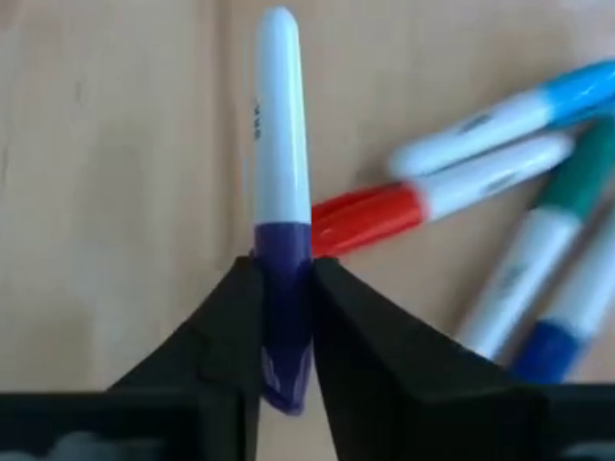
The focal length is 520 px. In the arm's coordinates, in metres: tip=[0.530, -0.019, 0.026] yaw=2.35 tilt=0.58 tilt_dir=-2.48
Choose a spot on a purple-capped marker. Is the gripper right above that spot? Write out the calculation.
Purple-capped marker: at (280, 154)
Spot straight below the gripper: (295, 287)
Offset right in the picture ≈ -0.003 m
Offset up in the picture ≈ 0.028 m
Picture right, in the arm's axes = (cos(yaw), sin(yaw)) = (cos(2.35), sin(2.35)) = (-0.703, 0.711)
Picture up, in the arm's axes = (-sin(yaw), cos(yaw)) = (-0.711, -0.703)
Move = offset right · picture right + offset up · picture up = -0.003 · (-0.703, 0.711) + 0.028 · (-0.711, -0.703) = (-0.018, -0.022) m
Target = tip + move = (0.530, -0.019) + (-0.018, -0.022) = (0.512, -0.041) m
Distance to move = √((-0.018)² + (-0.022)²) = 0.028 m
Lined up (within 0.02 m)? 0.028 ≥ 0.02, so no
